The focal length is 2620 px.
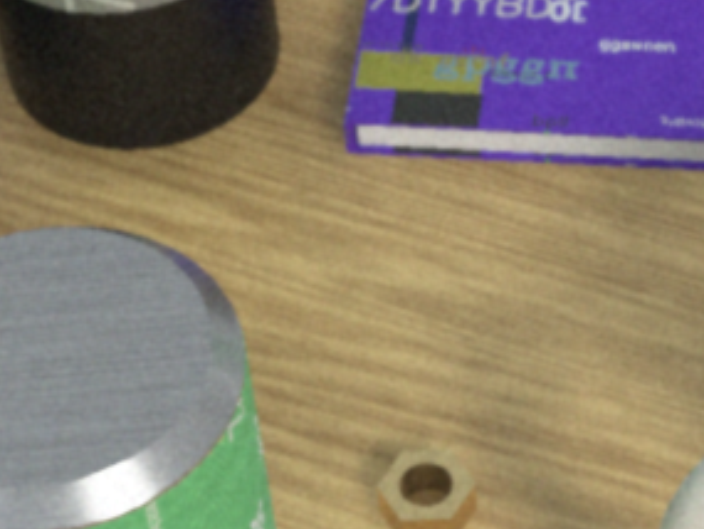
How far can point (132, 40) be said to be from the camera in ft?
1.779

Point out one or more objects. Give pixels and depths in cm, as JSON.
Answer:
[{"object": "nut", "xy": [421, 478], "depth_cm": 49.8}]

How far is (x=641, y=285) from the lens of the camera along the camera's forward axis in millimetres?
530

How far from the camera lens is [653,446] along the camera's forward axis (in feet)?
1.651

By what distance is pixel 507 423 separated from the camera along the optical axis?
0.510m

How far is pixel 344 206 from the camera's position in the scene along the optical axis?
55.1cm

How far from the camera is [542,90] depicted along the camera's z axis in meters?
0.556
